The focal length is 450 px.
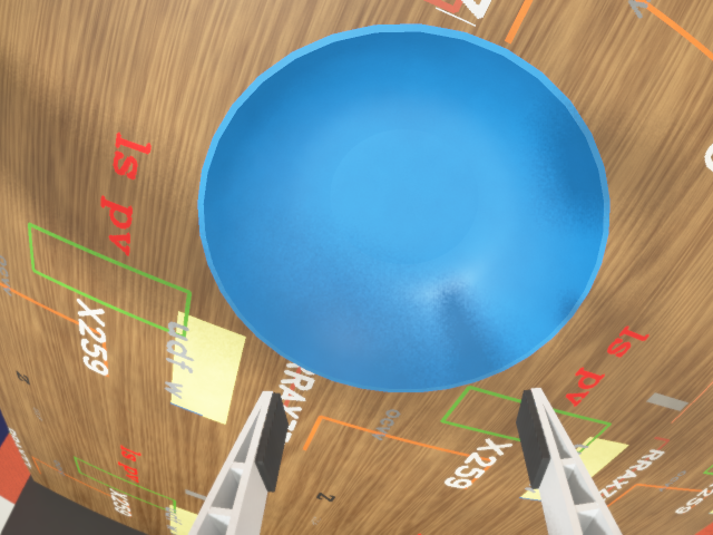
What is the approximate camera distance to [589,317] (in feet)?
0.895

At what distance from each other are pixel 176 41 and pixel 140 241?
0.131 metres

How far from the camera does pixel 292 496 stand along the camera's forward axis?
43.7 centimetres

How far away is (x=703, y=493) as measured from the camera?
40.6 centimetres

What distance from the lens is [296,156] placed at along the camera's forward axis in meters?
0.224

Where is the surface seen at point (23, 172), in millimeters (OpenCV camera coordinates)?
(-237, -66, 258)

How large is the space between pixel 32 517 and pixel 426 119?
78.4 cm

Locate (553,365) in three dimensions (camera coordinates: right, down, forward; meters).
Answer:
(0.140, 0.071, 0.299)

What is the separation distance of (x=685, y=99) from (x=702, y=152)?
3.5 cm

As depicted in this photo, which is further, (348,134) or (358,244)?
(358,244)

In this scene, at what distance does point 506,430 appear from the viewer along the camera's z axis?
34.3cm

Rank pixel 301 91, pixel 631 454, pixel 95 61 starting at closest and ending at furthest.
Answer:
pixel 301 91, pixel 95 61, pixel 631 454

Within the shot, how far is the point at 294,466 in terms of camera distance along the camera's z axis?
40.1 centimetres

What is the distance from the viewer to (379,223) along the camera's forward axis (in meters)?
0.249

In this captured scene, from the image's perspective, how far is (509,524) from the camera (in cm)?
44.2

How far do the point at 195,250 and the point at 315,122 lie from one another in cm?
12.0
